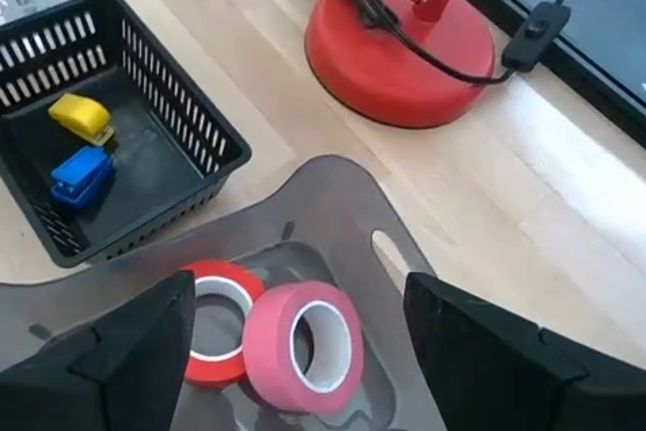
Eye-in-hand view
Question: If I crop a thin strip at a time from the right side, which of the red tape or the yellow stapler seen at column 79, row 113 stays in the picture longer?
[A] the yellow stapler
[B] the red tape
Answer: [A] the yellow stapler

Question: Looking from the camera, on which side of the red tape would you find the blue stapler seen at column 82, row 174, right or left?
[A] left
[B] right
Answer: [A] left

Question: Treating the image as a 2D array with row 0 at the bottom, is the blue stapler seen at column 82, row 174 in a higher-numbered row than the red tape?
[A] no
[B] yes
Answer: [B] yes

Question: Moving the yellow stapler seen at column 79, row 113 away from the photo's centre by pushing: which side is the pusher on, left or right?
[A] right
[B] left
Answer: [A] right

